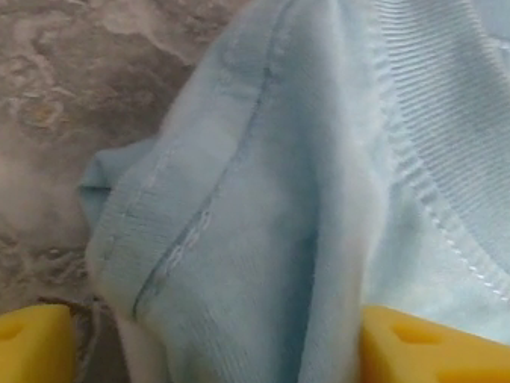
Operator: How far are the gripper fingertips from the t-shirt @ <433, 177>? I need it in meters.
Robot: ~0.044 m
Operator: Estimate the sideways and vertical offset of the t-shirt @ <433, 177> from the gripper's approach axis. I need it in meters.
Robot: right 0.036 m and up 0.023 m
